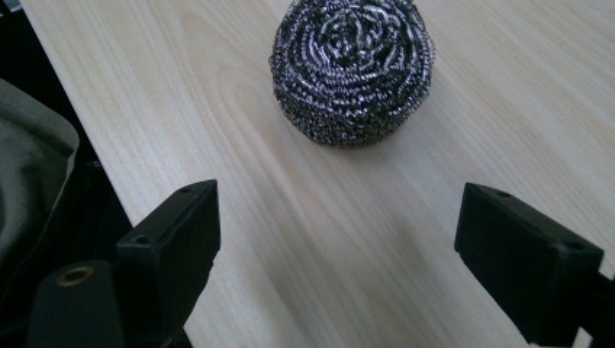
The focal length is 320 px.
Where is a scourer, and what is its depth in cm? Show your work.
Location: (351, 68)
Opposite edges: (271, 73), (430, 73)
Size in the image = 430 − 271 = 159 px
Real size ≈ 5.5 cm
Distance = focal length × real size / size in the image = 320 × 5.5 / 159 = 11.1 cm
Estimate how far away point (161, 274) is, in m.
0.063
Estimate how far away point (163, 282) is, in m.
0.064
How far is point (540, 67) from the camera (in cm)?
13.8
